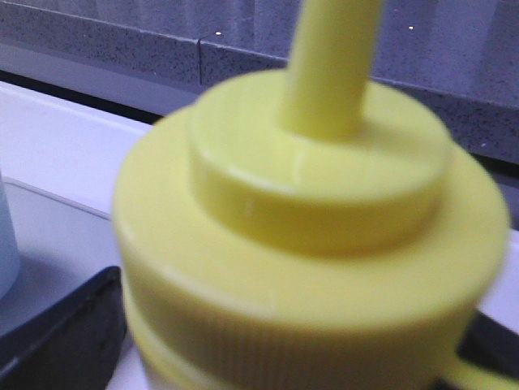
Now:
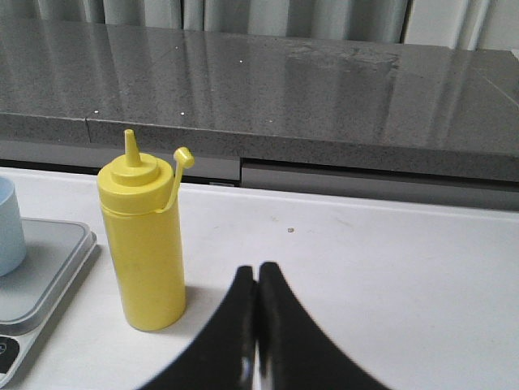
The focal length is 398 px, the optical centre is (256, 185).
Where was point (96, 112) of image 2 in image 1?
[217, 34]
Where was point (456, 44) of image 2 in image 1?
out of view
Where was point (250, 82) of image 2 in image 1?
[476, 25]
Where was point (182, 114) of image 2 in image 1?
hidden
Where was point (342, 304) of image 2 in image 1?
out of view
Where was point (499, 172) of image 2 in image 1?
out of view
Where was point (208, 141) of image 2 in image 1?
hidden
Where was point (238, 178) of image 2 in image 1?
hidden
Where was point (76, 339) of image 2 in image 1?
out of view
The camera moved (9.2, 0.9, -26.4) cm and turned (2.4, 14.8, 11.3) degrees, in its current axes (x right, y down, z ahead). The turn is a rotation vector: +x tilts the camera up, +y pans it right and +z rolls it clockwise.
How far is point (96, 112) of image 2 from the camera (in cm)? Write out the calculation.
Same point in image 1: (217, 34)
Lens distortion: small
With the camera's turn undone = (217, 34) rotated by (-2.4, -14.8, -11.3) degrees = (80, 64)
Shift in y = 64 − 112 = -48 px
Pixels from centre = 64 − 185 = -121 px
Depth = (focal length × move down − pixels from centre × move ahead) / shift = (398 × 0.9 − (-121) × (-26.4)) / (-48) = (358.2 − 3194.4) / (-48) = -2836.2 / (-48) = 59.1 cm
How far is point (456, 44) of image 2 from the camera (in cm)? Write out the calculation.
Same point in image 1: out of view, so can't triangulate
Estimated depth ≈ 103.0 cm
